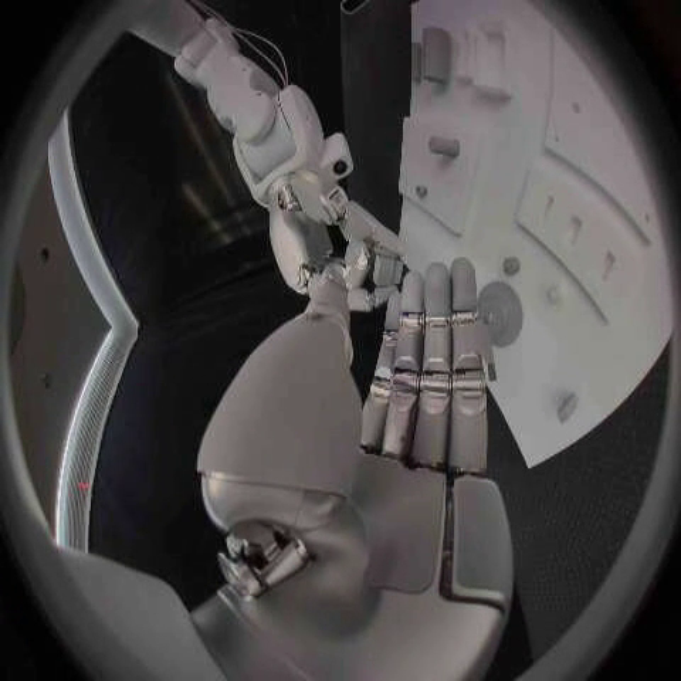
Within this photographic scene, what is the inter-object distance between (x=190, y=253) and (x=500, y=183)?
6.209ft

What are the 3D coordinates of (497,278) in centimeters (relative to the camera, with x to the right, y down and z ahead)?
(17.6, -5.7, 17.8)

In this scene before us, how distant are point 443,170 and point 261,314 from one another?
4.250 feet

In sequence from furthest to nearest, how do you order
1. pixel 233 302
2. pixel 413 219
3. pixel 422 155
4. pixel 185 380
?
pixel 233 302, pixel 185 380, pixel 413 219, pixel 422 155

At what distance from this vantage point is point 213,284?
149.3 centimetres

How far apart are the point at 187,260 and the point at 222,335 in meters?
0.748

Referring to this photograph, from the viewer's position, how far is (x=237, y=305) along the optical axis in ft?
4.468

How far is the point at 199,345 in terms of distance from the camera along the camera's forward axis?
108.0 centimetres

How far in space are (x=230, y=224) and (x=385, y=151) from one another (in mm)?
1480

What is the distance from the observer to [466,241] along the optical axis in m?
0.210

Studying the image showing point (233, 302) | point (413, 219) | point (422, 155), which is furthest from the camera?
point (233, 302)

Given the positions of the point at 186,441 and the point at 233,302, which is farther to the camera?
the point at 233,302

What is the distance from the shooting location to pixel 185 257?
4.111ft

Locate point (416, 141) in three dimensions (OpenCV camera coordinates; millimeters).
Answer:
(106, -236, 217)

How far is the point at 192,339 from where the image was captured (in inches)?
43.84

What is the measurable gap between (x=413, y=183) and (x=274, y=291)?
1390 mm

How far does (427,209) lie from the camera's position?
0.250 m

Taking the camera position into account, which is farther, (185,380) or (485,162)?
(185,380)

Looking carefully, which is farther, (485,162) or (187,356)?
(187,356)

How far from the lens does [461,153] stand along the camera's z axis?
0.517 ft

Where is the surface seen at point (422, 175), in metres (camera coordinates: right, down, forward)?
(0.115, -0.197, 0.234)

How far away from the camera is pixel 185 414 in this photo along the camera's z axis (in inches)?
29.54

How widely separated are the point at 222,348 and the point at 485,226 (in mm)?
1288
